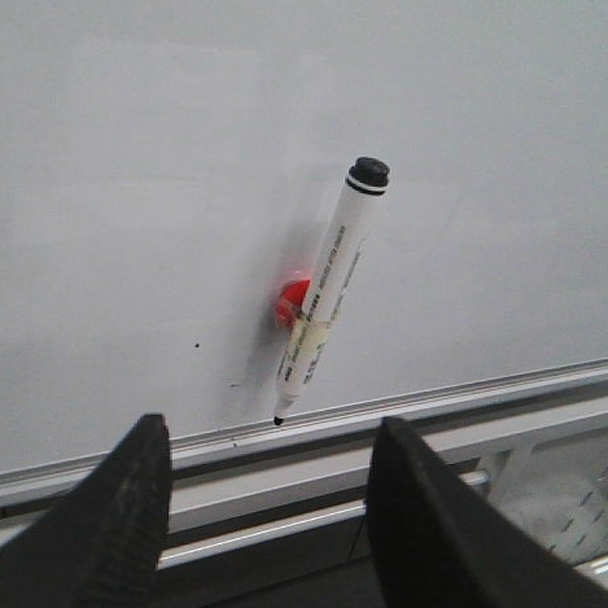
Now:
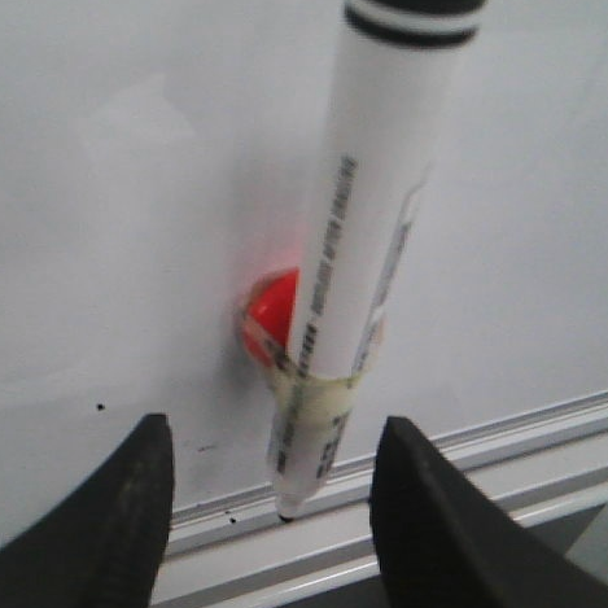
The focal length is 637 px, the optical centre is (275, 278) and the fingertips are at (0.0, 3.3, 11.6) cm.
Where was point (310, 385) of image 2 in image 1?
[311, 324]
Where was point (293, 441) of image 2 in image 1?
[297, 358]
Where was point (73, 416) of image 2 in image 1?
[182, 350]
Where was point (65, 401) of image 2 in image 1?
[184, 338]
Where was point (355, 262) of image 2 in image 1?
[340, 266]
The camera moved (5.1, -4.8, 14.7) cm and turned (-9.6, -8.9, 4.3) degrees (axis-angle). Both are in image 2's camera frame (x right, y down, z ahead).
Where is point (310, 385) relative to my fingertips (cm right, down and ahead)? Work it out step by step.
Match in image 1: (311, 324)
Lens distortion: small
With the camera's turn undone = (311, 324) rotated by (9.6, 8.9, -4.3) degrees = (412, 210)
Disparity in y = 210 - 385 = -175 px
Pixels from centre = 210 - 278 = -68 px
Depth = (focal length · move down - pixels from centre · move ahead) / disparity = (637 · (-4.8) - (-68) · 14.7) / (-175) = (-3057.6 - (-999.6)) / (-175) = -2058 / (-175) = 11.8 cm
Right of the camera = (x - centre x) · depth / focal length = (310 - 275) · 11.8 / 637 = 0.6 cm
Down from the camera = (y - centre y) · depth / focal length = (385 - 278) · 11.8 / 637 = 2.0 cm
From the fingertips = (right, down, depth) - fingertips = (0.6, 2.0, 11.8) - (0.0, 3.3, 11.6) = (0.6, -1.3, 0.2) cm
Between the fingers? maybe
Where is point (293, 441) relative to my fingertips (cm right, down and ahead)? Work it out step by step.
Match in image 1: (297, 358)
Lens distortion: small
With the camera's turn undone = (297, 358) rotated by (9.6, 8.9, -4.3) degrees = (399, 246)
Disparity in y = 246 - 441 = -195 px
Pixels from centre = 246 - 278 = -32 px
Depth = (focal length · move down - pixels from centre · move ahead) / disparity = (637 · (-4.8) - (-32) · 14.7) / (-195) = (-3057.6 - (-470.4)) / (-195) = -2587.2 / (-195) = 13.3 cm
Right of the camera = (x - centre x) · depth / focal length = (293 - 275) · 13.3 / 637 = 0.4 cm
Down from the camera = (y - centre y) · depth / focal length = (441 - 278) · 13.3 / 637 = 3.4 cm
From the fingertips = (right, down, depth) - fingertips = (0.4, 3.4, 13.3) - (0.0, 3.3, 11.6) = (0.4, 0.1, 1.7) cm
Between the fingers? no
